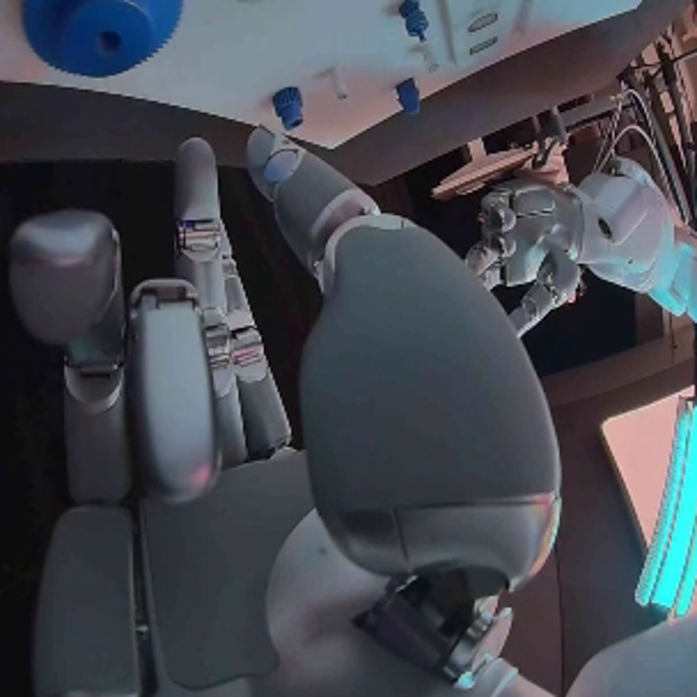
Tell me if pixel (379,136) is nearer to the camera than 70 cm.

Yes.

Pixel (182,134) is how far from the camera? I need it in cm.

Somewhere near 18.2 cm.

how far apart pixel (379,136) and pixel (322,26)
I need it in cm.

The distance is about 26.0 cm.

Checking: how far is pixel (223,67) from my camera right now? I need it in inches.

I'd say 5.1 in.

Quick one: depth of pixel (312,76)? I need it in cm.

Its depth is about 17.8 cm.

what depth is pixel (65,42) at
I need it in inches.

Approximately 1.9 in.

